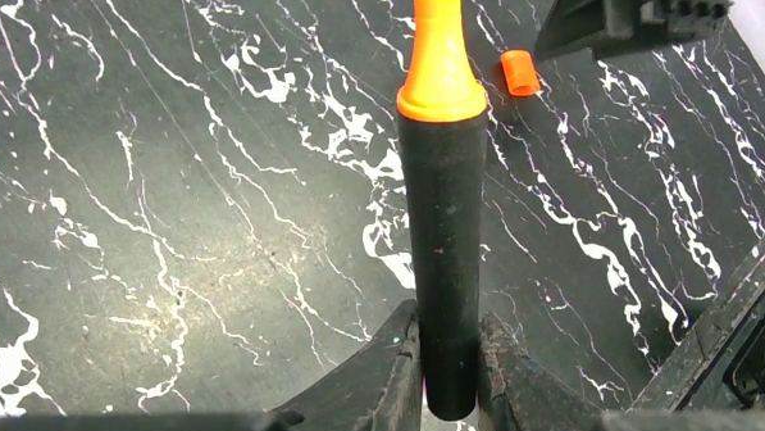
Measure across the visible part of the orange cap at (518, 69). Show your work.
Real span ~ 3.7 cm
Edge pixels: (512, 50), (527, 95)
Span in the image = sqrt((527 - 512)**2 + (95 - 50)**2) = 47 px
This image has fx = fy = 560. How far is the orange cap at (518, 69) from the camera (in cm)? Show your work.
Depth = focal length * real span / span in the image = 560 * 3.7 / 47 = 44.1 cm
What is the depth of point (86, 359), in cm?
25.7
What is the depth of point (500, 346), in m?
0.11
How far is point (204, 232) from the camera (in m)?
0.30
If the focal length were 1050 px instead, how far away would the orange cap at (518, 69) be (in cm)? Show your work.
Depth = focal length * real span / span in the image = 1050 * 3.7 / 47 = 82.7 cm
